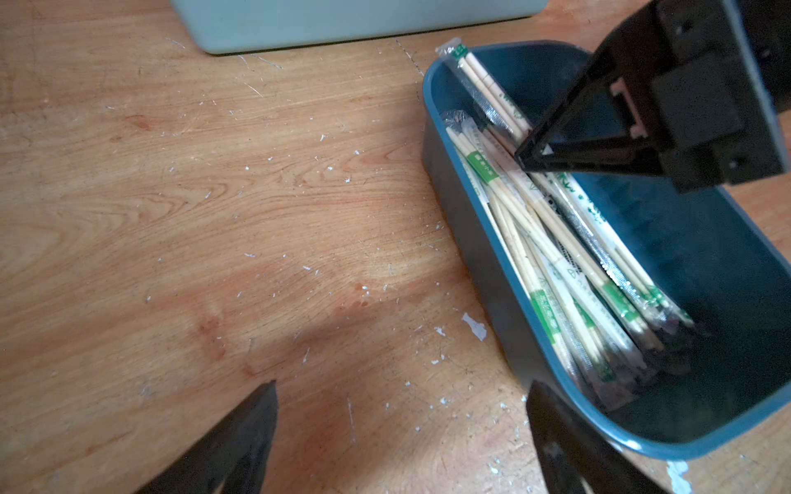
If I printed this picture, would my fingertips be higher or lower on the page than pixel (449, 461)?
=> higher
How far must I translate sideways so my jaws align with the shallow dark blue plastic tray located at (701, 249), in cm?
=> right by 20.6 centimeters
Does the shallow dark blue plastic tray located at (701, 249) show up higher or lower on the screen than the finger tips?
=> higher
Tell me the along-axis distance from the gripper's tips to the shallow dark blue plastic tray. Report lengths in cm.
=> 10.2 centimeters
